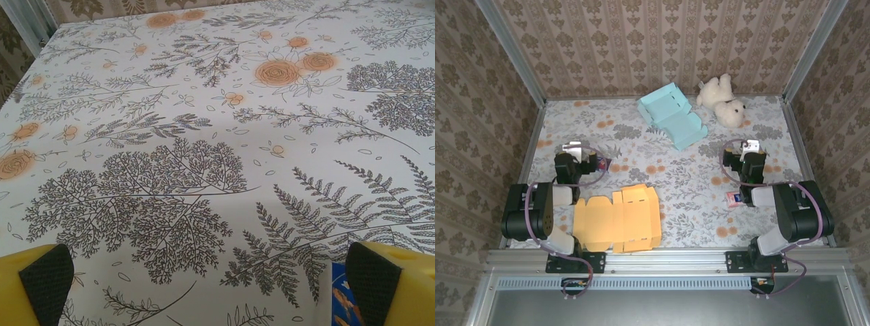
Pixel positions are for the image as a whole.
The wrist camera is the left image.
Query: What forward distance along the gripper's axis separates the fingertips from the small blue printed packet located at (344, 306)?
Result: 0.7 centimetres
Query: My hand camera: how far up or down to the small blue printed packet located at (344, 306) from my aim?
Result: 3.6 centimetres down
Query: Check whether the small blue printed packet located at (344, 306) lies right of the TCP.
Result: Yes
